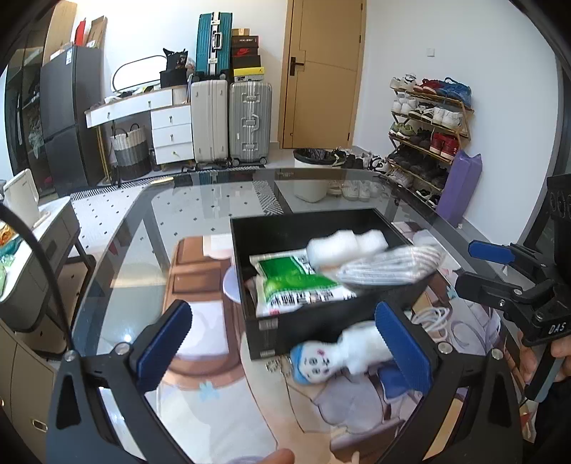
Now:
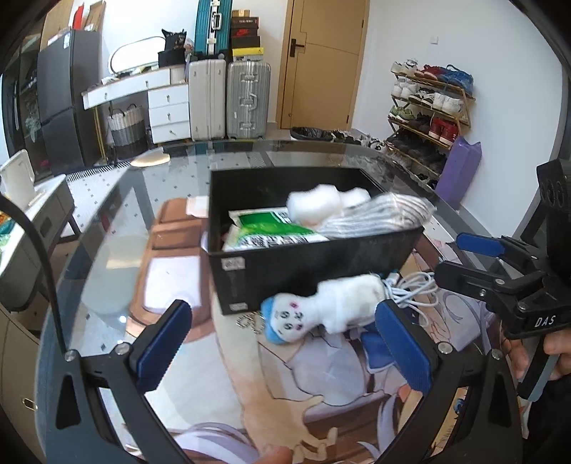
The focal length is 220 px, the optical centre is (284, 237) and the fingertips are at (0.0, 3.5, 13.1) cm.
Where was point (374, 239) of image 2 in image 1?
[392, 289]
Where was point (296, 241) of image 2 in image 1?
[322, 296]
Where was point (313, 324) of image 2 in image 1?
[338, 367]
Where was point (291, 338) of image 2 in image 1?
[318, 380]
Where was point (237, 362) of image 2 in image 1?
[268, 402]
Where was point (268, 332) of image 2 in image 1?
[297, 375]
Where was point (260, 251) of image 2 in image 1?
[292, 312]
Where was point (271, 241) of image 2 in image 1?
[300, 298]
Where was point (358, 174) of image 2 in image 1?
[372, 215]
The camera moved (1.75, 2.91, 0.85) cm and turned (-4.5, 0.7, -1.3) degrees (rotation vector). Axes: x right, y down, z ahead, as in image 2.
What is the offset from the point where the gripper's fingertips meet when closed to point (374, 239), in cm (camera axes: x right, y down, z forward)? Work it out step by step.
Same point in image 1: (392, 289)
Lens distortion: too large to triangulate
Depth ≈ 15.2 cm
Right of the camera ≈ 6.6 cm
Down from the camera ≈ 0.1 cm
From the fingertips = (right, down, depth) − fingertips = (6.6, 0.1, 15.2) − (0.0, 3.5, 13.1) = (6.6, -3.4, 2.1) cm
Between the fingers? no
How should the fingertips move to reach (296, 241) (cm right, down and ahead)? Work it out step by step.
Same point in image 1: (322, 296)
Lens distortion: small
With the camera's turn undone = (322, 296) rotated by (4.5, -0.7, 1.3) degrees = (317, 279)
Shift in y = 279 − 241 = 38 px
Pixels from centre = 279 − 237 = 42 px
Depth = (focal length × move down − pixels from centre × move ahead) ÷ shift = (220 × 2.91 − 42 × 0.85) ÷ 38 = (640.2 − 35.7) ÷ 38 = 604.5 ÷ 38 = 15.9 cm
Right of the camera = (x − centre x) × depth ÷ focal length = (296 − 284) × 15.9 ÷ 220 = 0.9 cm
Down from the camera = (y − centre y) × depth ÷ focal length = (241 − 237) × 15.9 ÷ 220 = 0.3 cm
From the fingertips = (right, down, depth) − fingertips = (0.9, 0.3, 15.9) − (0.0, 3.5, 13.1) = (0.9, -3.2, 2.8) cm
Between the fingers? no
